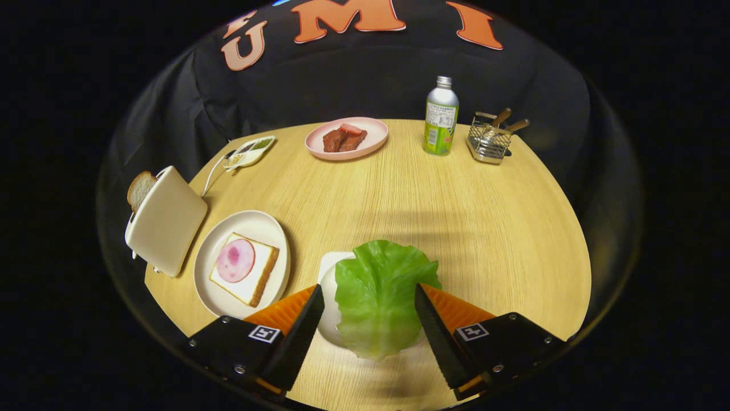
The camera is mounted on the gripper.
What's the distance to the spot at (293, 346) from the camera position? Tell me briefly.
Roughly 6.5 cm.
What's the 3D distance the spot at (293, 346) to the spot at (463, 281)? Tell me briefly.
Looks like 20.7 cm.
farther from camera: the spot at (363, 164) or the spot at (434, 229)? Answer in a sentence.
The spot at (363, 164) is the farther one.
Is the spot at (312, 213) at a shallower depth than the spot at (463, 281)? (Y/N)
N
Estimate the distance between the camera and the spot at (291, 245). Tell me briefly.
26.4 cm, roughly.
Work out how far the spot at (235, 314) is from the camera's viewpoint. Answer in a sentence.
It's 17.8 cm away.
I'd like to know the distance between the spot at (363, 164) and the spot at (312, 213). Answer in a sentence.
The distance is about 15.2 cm.
